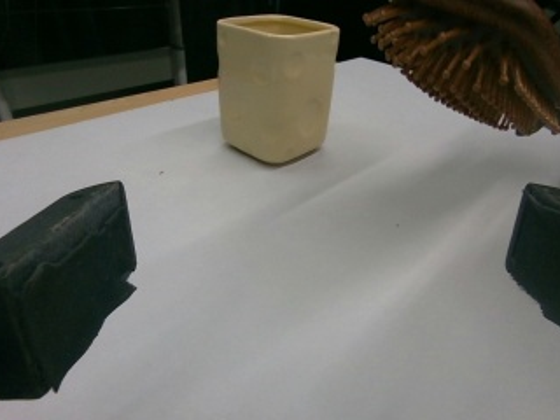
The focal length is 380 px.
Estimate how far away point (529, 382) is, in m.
0.183
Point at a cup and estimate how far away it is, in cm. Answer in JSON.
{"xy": [277, 48], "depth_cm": 27.6}
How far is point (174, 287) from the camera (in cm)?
21.5
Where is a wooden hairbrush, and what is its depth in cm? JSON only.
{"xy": [478, 49], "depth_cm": 18.3}
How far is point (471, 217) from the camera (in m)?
0.298
